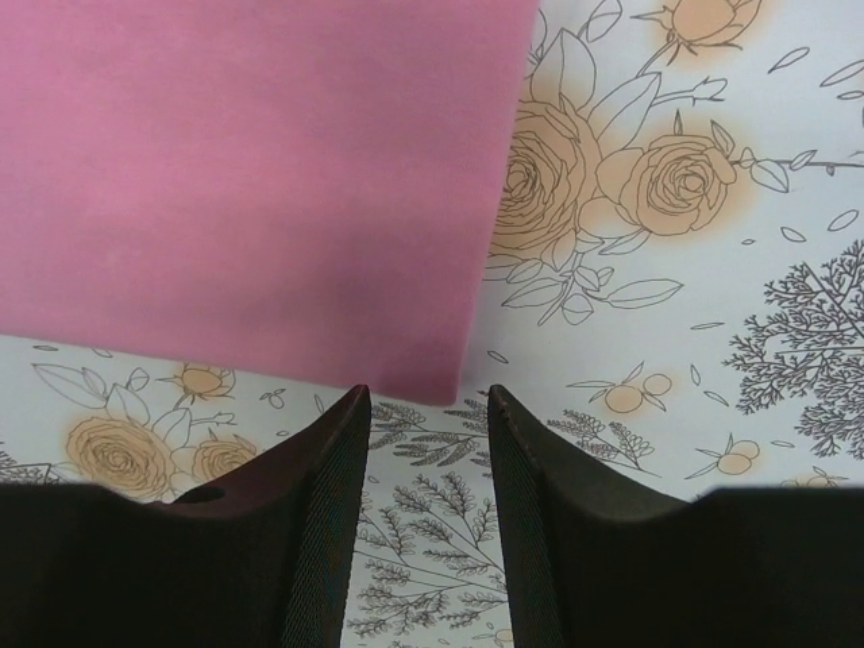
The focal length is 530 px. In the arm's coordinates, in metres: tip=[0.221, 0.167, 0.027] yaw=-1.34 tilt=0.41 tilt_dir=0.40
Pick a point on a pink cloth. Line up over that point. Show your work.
Pink cloth: at (253, 185)
Going straight down, the gripper lands at: (430, 376)
Gap right in the picture: about -0.044 m
Gap up in the picture: about 0.057 m
Picture right, in the arm's axes = (cos(yaw), sin(yaw)) = (cos(-1.34), sin(-1.34)) = (0.229, -0.973)
Picture up, in the arm's axes = (-sin(yaw), cos(yaw)) = (0.973, 0.229)
Move = gap right * picture right + gap up * picture up = -0.044 * (0.229, -0.973) + 0.057 * (0.973, 0.229) = (0.045, 0.056) m
Target = tip + move = (0.221, 0.167) + (0.045, 0.056) = (0.266, 0.223) m
Distance to move = sqrt(0.045^2 + 0.056^2) = 0.072 m
Lined up before the move (within 0.02 m)? 0.072 >= 0.02, so no
